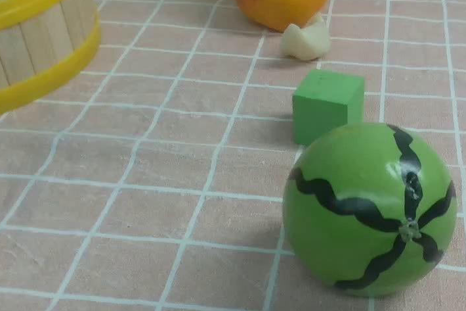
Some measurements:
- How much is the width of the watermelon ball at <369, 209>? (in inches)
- Looks like 2.8 in.
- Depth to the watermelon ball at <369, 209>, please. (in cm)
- I'd say 22.5 cm.
